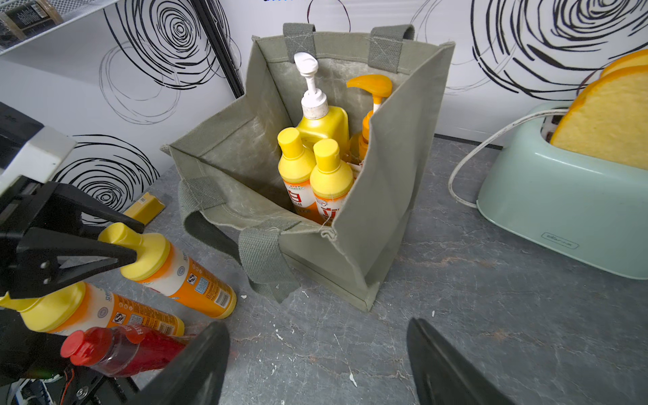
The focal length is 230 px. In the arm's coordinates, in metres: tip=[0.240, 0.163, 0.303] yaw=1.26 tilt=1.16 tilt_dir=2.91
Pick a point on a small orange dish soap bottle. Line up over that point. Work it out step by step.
Small orange dish soap bottle: pixel (182, 277)
Going straight down, the gripper lands at: (355, 382)
Error right in the picture ≈ -0.205 m
Error up in the picture ≈ 0.094 m
Picture right, in the arm's axes = (cos(yaw), sin(yaw)) = (cos(1.26), sin(1.26)) = (0.306, 0.952)
Picture up, in the arm's axes = (-sin(yaw), cos(yaw)) = (-0.952, 0.306)
Move = error right × picture right + error up × picture up = -0.205 × (0.306, 0.952) + 0.094 × (-0.952, 0.306) = (-0.152, -0.166) m
Goal = tip + move = (0.240, 0.163) + (-0.152, -0.166) = (0.088, -0.003) m
Length of the move = √((-0.152)² + (-0.166)²) = 0.225 m
Lined up already (within 0.02 m)? 0.225 ≥ 0.02, so no
